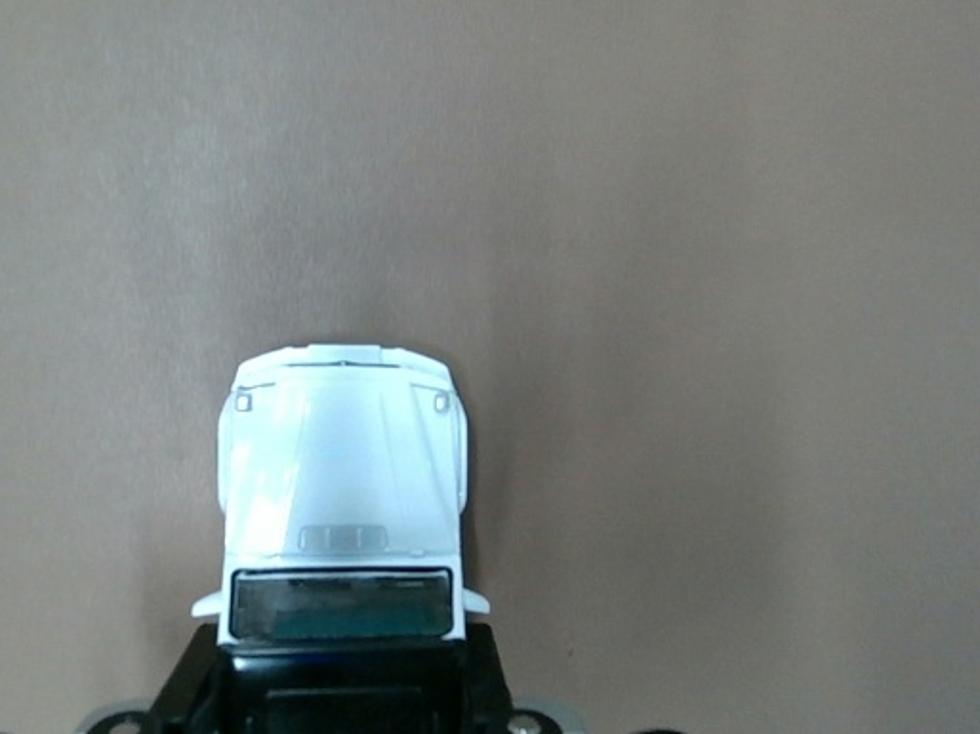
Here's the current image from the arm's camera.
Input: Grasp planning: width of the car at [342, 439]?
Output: 4.9 centimeters
